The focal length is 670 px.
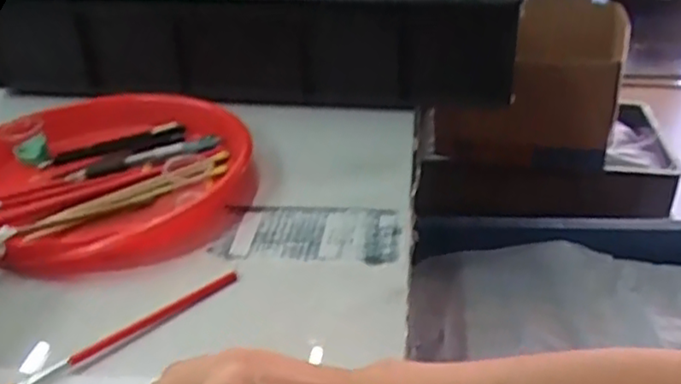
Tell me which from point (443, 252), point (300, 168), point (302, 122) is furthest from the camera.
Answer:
point (443, 252)

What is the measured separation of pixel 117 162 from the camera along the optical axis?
24.20 inches

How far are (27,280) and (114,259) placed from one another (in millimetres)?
62

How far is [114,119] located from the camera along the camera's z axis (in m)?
0.690

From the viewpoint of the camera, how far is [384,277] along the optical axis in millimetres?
483

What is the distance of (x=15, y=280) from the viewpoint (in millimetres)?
500

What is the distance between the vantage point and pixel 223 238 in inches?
21.29

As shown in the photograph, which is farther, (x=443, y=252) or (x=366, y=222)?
(x=443, y=252)

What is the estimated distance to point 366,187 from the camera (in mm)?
596

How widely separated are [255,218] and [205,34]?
11.19 inches

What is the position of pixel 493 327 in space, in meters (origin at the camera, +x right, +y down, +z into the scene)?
(0.171, 0.151, 0.730)

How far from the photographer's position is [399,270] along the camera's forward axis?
1.598 feet

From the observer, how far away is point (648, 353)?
0.331 metres

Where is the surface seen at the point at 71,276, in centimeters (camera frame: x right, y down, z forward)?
(-19.6, 6.2, 50.3)

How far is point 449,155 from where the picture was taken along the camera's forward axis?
152.7 centimetres

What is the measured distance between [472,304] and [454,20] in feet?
1.042

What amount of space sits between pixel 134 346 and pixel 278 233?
0.147 metres

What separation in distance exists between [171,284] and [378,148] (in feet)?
0.826

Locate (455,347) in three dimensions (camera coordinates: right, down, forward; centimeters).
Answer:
(12.6, 16.9, 71.4)

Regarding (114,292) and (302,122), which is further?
(302,122)

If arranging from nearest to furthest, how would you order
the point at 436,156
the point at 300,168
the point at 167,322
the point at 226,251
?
the point at 167,322, the point at 226,251, the point at 300,168, the point at 436,156

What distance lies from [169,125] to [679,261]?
0.616 metres
